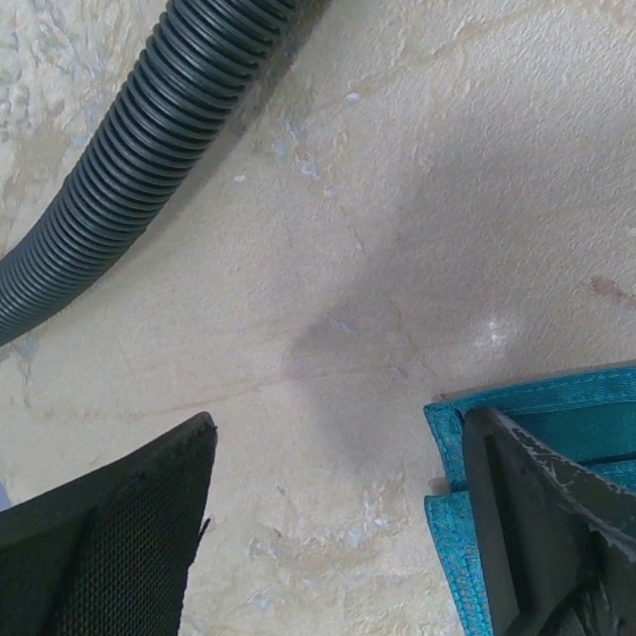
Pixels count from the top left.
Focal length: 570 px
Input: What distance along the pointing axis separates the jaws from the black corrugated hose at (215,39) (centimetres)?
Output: 5.6 centimetres
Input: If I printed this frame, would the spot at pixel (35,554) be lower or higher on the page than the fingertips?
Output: lower
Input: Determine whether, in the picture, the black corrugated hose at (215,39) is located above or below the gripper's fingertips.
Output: above
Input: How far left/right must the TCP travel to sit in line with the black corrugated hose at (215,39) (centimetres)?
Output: left by 3.0 centimetres
